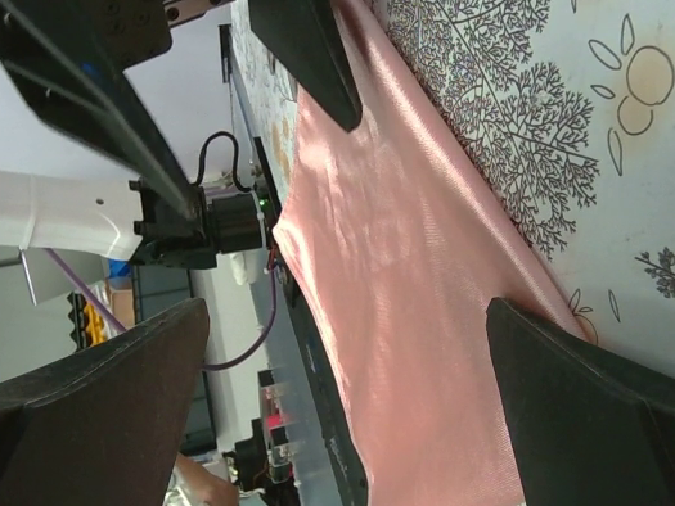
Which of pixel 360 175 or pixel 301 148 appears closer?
pixel 360 175

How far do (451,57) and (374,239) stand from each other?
10.3 centimetres

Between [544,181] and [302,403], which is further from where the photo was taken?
[302,403]

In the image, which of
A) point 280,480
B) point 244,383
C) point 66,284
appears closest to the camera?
point 280,480

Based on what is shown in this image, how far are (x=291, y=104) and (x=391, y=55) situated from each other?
20.5 cm

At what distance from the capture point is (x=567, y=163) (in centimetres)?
11.3

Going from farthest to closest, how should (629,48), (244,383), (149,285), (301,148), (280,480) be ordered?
(149,285), (244,383), (280,480), (301,148), (629,48)

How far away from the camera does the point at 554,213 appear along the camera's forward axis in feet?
0.396

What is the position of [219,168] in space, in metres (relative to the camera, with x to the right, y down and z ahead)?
(-0.206, -0.147, 0.887)

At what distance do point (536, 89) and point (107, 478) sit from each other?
0.402 feet

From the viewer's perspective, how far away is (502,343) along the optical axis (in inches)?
5.30

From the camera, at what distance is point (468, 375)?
0.568 ft

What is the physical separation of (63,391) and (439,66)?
13.8 centimetres

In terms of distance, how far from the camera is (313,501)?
0.676 meters

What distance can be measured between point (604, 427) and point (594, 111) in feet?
0.208

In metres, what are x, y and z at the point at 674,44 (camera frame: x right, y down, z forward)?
(0.058, -0.036, 0.084)

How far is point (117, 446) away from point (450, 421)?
0.130 meters

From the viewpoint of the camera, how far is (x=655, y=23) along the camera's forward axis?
87mm

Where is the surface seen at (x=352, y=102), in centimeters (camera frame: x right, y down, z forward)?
(0.5, -5.3, 17.7)

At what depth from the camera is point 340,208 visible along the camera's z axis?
0.283 meters

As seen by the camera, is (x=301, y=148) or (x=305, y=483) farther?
(x=305, y=483)

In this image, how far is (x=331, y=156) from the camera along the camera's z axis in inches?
11.19

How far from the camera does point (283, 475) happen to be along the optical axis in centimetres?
100.5
